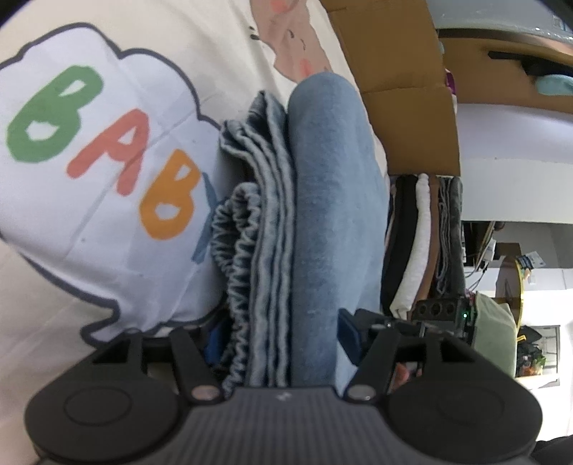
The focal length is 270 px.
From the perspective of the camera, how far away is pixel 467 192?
22.48 inches

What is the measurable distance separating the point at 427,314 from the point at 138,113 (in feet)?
1.30

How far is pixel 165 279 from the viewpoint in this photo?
11.1 centimetres

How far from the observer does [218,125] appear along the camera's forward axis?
13.8 cm

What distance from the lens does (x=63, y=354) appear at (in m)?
0.07

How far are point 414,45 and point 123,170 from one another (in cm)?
57.4

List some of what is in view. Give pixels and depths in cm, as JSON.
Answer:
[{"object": "cardboard box", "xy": [405, 72], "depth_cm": 42.1}]

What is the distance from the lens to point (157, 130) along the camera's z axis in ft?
0.34

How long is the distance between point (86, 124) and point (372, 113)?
55.3 cm

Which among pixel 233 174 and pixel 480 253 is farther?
pixel 480 253

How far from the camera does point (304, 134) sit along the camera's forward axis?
122 millimetres

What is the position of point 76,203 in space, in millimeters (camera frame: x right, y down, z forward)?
(-74, -19, 74)

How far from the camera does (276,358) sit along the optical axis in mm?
111

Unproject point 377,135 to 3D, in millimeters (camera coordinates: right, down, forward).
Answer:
(206, -264, 525)

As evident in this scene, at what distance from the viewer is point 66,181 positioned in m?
0.07

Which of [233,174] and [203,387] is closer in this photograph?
[203,387]

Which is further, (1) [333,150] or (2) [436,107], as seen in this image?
(2) [436,107]

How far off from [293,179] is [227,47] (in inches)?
4.40
